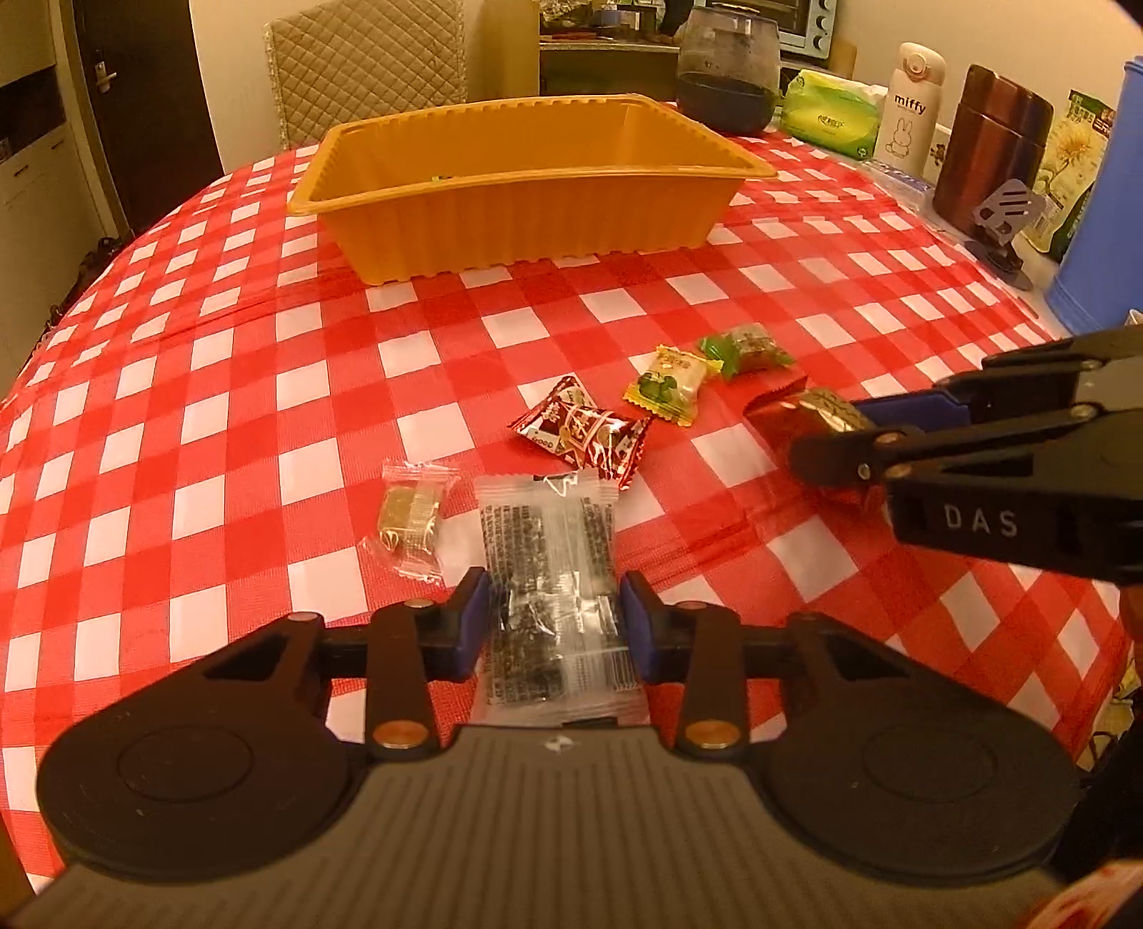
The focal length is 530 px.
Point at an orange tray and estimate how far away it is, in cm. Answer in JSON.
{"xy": [528, 221], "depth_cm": 27.2}
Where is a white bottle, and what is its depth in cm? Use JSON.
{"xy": [911, 107], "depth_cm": 40.8}
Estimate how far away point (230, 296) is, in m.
0.29
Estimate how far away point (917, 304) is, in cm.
30.2
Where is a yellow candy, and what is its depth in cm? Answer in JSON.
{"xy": [670, 384], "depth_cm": 22.2}
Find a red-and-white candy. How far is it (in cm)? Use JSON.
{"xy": [583, 436], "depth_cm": 19.9}
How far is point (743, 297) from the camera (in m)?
0.29
